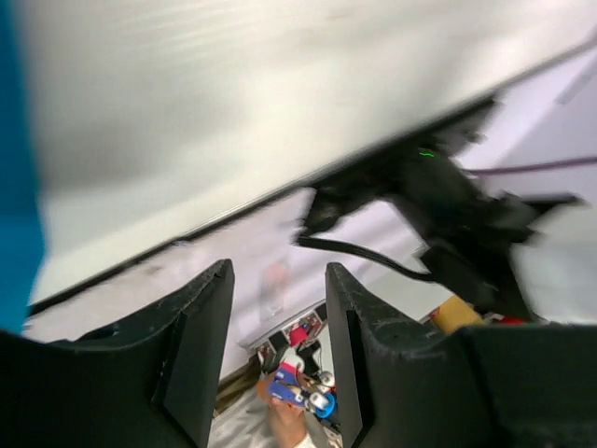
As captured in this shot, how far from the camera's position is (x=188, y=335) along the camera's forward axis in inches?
3.55

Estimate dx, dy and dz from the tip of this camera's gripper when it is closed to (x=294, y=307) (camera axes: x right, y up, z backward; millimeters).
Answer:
(10, -111, -438)

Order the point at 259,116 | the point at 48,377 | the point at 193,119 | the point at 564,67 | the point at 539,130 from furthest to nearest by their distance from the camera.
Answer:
the point at 539,130 → the point at 564,67 → the point at 259,116 → the point at 193,119 → the point at 48,377

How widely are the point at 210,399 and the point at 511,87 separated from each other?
0.352 m

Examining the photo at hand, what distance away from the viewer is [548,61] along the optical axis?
0.320 m

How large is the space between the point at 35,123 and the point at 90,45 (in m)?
0.030

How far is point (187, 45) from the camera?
0.117 m

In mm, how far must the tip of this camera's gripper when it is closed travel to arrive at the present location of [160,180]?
66

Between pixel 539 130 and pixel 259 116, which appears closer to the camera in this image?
pixel 259 116

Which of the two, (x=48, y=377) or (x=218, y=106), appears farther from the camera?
(x=218, y=106)

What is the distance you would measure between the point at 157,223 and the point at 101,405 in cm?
13.9

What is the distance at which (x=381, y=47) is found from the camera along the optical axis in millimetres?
173

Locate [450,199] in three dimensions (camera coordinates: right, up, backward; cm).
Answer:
(11.6, 2.1, -26.7)

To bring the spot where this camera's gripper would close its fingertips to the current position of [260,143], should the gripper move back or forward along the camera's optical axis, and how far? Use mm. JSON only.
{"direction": "forward", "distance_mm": 32}

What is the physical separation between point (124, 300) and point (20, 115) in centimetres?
14.8

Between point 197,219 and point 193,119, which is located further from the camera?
point 197,219

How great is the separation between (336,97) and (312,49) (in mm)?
40

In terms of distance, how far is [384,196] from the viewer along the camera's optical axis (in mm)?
313

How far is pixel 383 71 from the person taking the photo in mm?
191

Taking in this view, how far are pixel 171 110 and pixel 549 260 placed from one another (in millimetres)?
211

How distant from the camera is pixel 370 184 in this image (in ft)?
0.932

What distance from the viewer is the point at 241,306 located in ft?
1.329

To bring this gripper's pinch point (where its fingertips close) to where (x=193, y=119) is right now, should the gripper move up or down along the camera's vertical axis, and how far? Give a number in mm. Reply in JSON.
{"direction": "up", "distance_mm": 59}

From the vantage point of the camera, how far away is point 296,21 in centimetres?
13.3

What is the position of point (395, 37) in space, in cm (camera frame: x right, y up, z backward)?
(5.0, 9.1, -17.4)

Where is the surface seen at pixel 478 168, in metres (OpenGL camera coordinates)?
(0.264, 0.084, -0.516)

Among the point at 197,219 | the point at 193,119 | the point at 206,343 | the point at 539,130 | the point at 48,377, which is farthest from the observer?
the point at 539,130
